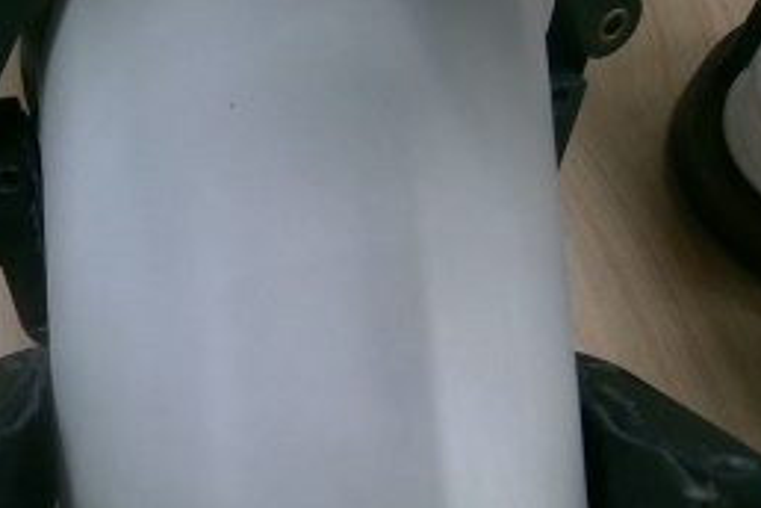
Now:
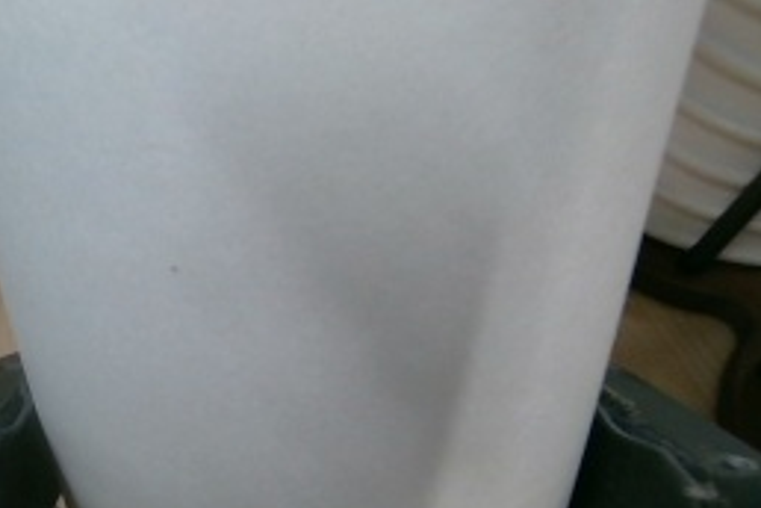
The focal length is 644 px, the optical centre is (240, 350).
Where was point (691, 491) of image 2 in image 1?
on the gripper
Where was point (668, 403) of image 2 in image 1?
on the gripper
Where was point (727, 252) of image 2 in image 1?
out of view
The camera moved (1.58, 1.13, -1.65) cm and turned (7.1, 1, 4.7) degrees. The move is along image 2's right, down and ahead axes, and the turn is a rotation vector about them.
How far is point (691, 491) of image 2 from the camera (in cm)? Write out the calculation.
Match in image 1: it moves with the camera, so can't triangulate
Depth by eye ≈ 6.3 cm
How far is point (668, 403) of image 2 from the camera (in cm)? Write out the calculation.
Match in image 1: it moves with the camera, so can't triangulate
Depth by eye ≈ 7.7 cm
